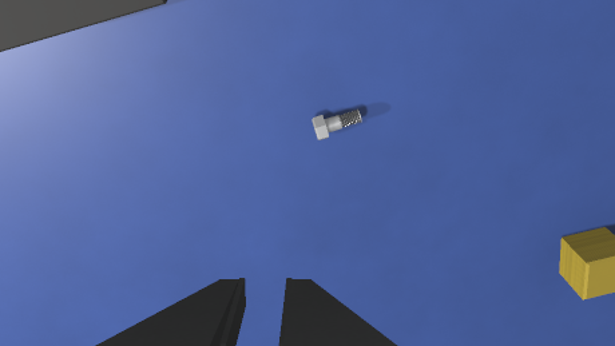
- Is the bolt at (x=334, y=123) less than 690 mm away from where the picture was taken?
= Yes
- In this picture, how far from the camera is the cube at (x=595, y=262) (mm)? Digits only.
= 345
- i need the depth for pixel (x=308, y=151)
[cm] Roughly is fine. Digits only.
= 31
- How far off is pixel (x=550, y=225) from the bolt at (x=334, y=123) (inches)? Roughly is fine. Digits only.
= 7
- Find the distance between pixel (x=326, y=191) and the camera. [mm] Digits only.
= 328
